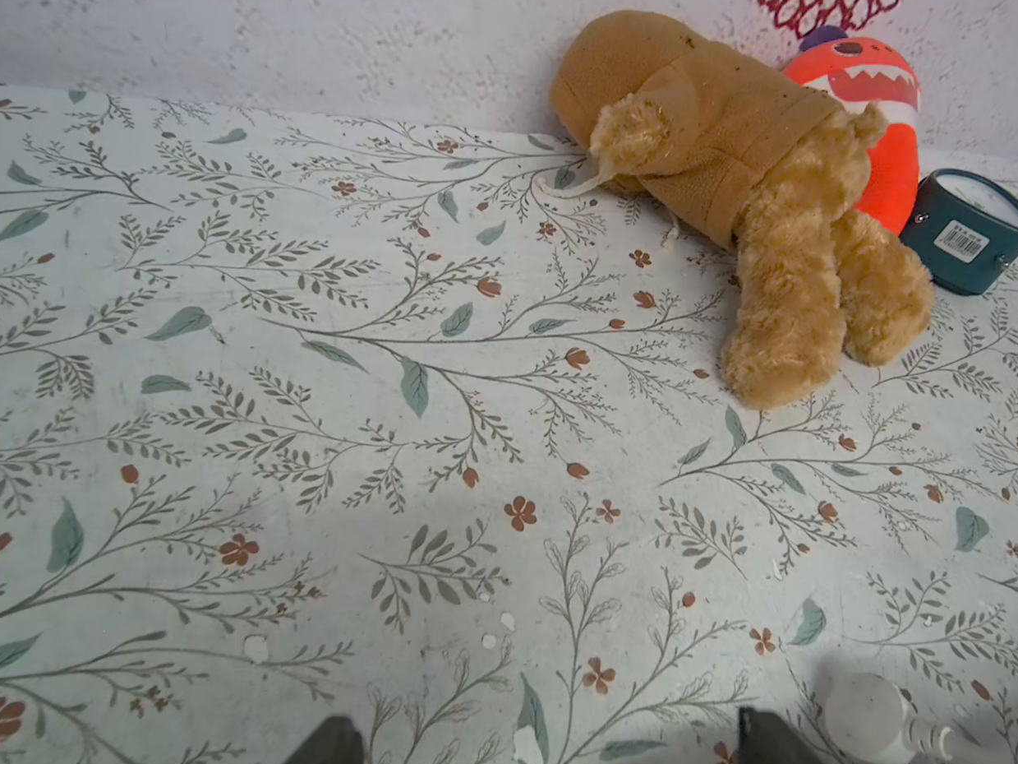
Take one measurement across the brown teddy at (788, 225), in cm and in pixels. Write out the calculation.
Physical size: about 26.0 cm
Opposite edges: (646, 12), (881, 363)
Size in pixels = sqrt((881 - 646)^2 + (363 - 12)^2) = 422 px
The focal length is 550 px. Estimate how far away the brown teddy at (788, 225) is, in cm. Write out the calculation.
Distance = focal length * physical size / size in pixels = 550 * 26.0 / 422 = 33.9 cm
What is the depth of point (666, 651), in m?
0.246
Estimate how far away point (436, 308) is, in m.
0.326
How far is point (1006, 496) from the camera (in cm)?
32.9
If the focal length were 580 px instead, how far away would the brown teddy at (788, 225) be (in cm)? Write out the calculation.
Distance = focal length * physical size / size in pixels = 580 * 26.0 / 422 = 35.7 cm
